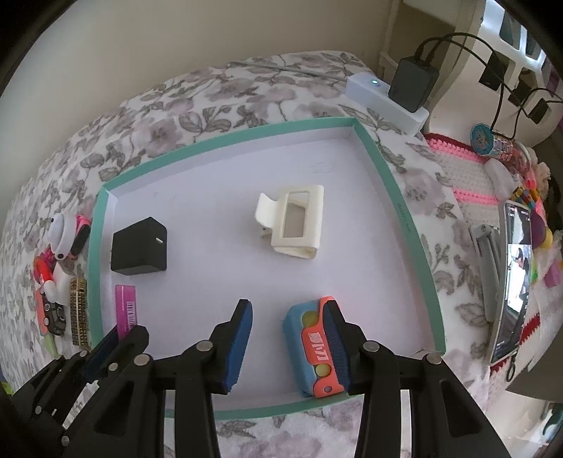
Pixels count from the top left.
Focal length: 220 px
Next: the spot at x=182, y=163 or the spot at x=257, y=212, which is closer to the camera? Tell me briefly.
The spot at x=257, y=212.
Work out whether the spot at x=327, y=407 or the spot at x=179, y=295 is the more distant one. Tell me briefly.
The spot at x=179, y=295 is the more distant one.
Give the depth of the spot at x=326, y=426 relative to the camera. Give it in cm. Tell me briefly.
The depth is 13 cm.
What distance separates the spot at x=326, y=426 from the spot at x=257, y=212? Give it in cm. Tell me briefly.
The distance is about 18 cm.
Compared with the spot at x=453, y=364, is the spot at x=191, y=106 closer to the camera?
no
